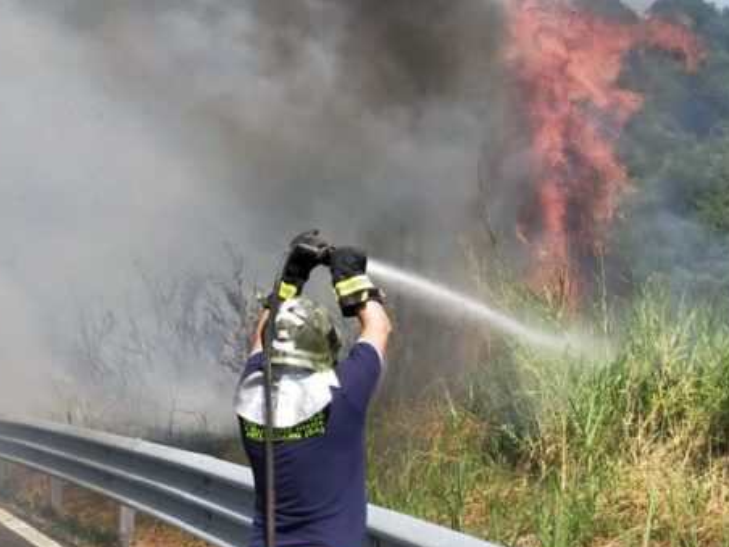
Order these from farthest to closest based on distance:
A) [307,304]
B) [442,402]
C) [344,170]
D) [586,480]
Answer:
1. [344,170]
2. [442,402]
3. [586,480]
4. [307,304]

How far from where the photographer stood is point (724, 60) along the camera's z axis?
26879 millimetres

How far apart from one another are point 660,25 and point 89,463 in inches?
354

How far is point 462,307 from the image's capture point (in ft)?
29.7

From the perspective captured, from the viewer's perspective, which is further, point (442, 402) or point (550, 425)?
point (442, 402)

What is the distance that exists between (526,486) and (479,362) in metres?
1.67

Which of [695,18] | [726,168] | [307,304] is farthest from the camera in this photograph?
[726,168]

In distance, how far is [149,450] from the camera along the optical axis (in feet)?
23.4

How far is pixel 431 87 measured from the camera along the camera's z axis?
1474 cm

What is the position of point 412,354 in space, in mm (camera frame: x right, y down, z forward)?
(347, 586, 9544)

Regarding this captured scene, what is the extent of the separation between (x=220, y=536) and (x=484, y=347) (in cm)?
257

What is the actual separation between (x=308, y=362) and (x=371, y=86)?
11.7 metres

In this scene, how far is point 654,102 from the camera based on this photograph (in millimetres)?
17823

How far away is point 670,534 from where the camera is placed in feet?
17.7

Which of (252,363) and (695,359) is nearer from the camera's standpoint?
(252,363)

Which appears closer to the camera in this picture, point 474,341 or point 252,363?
point 252,363

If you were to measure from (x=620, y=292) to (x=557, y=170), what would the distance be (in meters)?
5.34

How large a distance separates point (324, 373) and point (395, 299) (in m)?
7.28

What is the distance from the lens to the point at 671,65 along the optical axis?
1745 centimetres

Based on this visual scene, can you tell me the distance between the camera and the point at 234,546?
6064 millimetres

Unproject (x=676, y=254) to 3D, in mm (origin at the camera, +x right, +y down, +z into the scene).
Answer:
(2652, -164, 11029)

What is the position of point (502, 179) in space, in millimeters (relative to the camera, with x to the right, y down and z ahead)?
(1487, -1009, 14087)

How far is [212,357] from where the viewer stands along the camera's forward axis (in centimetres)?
1334
